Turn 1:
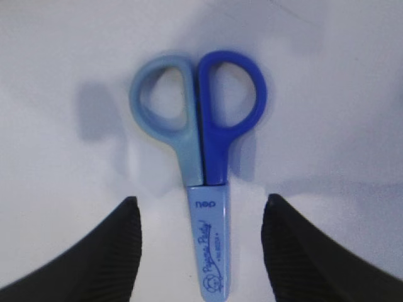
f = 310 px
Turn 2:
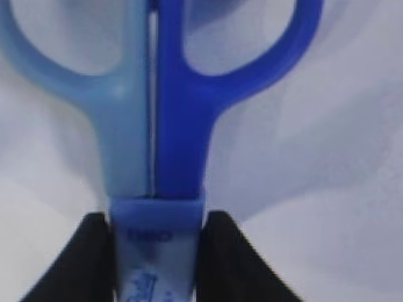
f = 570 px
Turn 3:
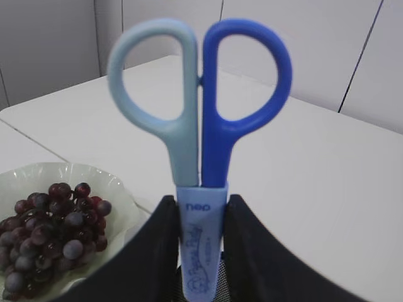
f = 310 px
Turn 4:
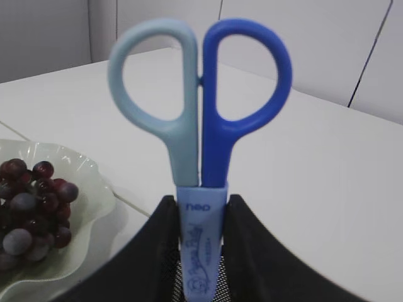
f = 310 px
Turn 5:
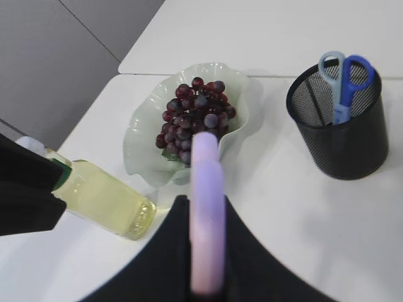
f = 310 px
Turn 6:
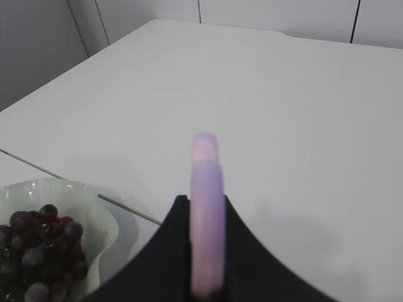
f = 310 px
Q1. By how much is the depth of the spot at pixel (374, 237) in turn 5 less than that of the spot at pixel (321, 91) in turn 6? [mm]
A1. 270 mm

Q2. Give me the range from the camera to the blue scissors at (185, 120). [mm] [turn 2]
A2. 96 mm

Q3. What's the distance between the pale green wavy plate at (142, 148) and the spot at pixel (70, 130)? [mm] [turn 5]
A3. 663 mm

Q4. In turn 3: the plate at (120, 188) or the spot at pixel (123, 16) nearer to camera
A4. the plate at (120, 188)

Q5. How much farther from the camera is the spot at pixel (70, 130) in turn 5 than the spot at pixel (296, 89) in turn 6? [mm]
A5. 486 mm

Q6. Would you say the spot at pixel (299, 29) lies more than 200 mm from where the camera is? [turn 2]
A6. no

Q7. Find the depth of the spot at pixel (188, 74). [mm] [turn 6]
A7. 674 mm

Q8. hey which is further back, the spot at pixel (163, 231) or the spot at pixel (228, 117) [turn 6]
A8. the spot at pixel (228, 117)

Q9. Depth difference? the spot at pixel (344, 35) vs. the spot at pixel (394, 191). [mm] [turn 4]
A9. 250 mm

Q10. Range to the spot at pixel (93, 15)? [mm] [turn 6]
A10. 1094 mm

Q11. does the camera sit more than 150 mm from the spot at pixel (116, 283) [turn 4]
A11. no

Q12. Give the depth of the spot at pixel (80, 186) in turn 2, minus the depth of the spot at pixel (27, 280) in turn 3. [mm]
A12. -195 mm

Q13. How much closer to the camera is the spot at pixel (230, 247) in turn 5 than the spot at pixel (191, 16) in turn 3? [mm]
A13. 895 mm

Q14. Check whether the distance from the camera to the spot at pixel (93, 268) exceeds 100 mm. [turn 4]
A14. yes

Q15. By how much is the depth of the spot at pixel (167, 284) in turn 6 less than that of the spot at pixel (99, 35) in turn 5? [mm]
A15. 1044 mm

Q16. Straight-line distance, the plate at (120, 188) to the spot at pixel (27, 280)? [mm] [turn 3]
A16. 143 mm

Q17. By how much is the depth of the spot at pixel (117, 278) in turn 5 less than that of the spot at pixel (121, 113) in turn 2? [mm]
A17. 27 mm

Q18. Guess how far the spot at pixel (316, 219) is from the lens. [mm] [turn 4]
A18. 393 mm

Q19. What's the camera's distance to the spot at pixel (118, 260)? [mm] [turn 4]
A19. 75 mm

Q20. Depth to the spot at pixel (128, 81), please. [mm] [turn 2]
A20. 93 mm

